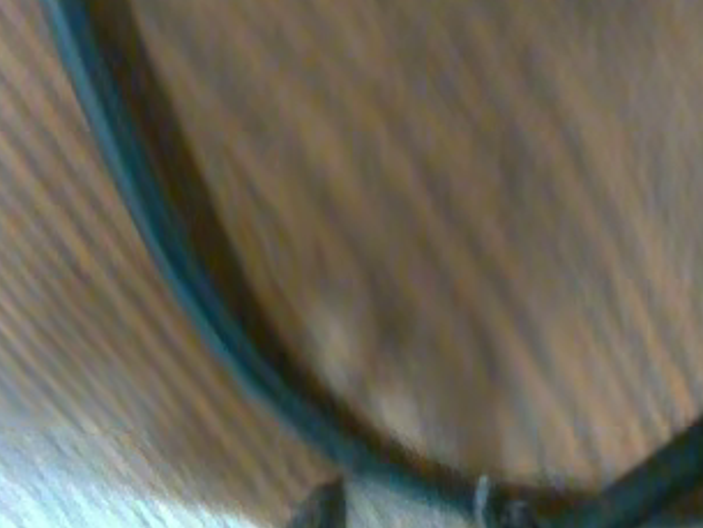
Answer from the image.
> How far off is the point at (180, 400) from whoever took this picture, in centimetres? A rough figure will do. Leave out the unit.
9
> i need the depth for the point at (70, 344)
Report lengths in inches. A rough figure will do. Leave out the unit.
3
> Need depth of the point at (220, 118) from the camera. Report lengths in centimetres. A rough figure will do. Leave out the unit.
8
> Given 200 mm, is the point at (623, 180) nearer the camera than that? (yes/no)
yes
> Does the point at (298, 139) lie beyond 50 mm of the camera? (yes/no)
yes
